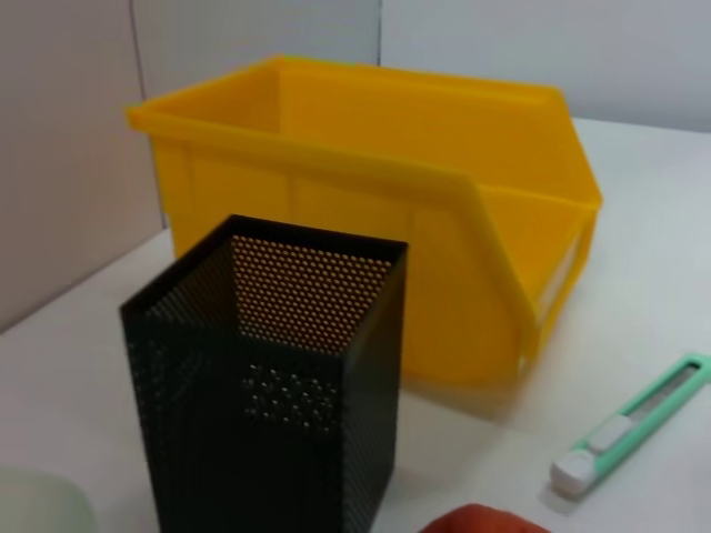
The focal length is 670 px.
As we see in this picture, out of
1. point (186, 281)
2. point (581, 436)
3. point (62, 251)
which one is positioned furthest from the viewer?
point (62, 251)

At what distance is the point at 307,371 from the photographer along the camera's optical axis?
0.616 feet

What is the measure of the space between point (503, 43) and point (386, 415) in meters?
0.599

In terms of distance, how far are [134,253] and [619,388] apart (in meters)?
0.317

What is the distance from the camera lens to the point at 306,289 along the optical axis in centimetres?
26.1

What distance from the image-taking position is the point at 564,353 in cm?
36.4

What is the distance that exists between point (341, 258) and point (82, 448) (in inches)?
6.09

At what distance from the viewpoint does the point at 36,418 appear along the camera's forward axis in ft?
1.063

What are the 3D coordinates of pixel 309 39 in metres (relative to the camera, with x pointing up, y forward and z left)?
(0.216, 0.638, 0.036)

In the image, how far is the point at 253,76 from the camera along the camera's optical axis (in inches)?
16.50

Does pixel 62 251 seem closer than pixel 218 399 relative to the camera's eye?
No

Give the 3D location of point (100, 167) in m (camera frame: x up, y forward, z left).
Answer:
(0.065, 0.431, 0.156)

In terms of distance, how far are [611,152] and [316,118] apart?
1.058ft

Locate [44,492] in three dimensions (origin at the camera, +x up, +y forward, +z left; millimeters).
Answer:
(-71, 216, 96)

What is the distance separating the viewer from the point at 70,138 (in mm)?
404

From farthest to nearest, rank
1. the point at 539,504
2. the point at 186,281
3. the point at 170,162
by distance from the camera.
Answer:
the point at 170,162
the point at 539,504
the point at 186,281

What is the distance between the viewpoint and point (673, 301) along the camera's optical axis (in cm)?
40.9

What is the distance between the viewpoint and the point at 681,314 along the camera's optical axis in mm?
395

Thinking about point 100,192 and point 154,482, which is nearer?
point 154,482

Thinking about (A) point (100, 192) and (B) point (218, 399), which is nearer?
(B) point (218, 399)

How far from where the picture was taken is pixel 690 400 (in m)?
0.330

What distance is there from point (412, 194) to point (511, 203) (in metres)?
0.134

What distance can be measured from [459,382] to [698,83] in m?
0.538
